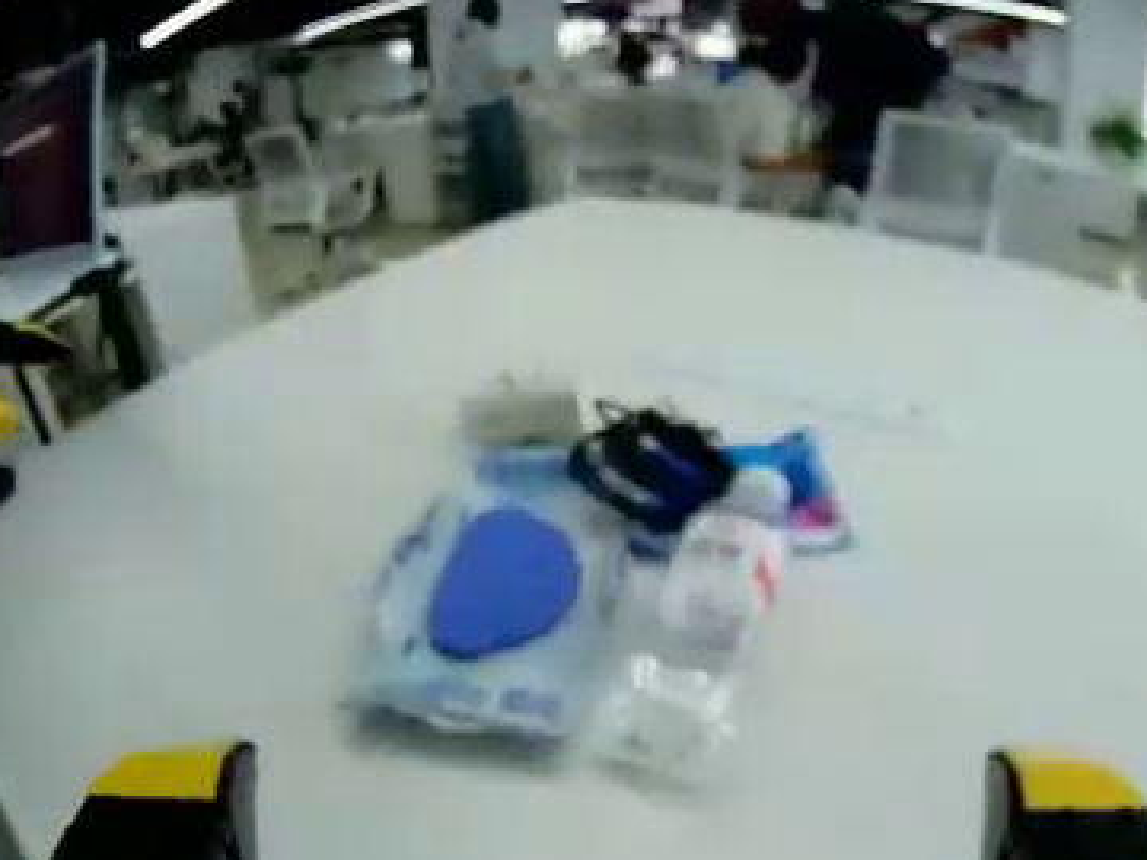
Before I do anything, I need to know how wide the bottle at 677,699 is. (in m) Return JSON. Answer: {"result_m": 0.046}
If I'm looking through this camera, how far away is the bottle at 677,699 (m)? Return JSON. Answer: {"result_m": 0.277}
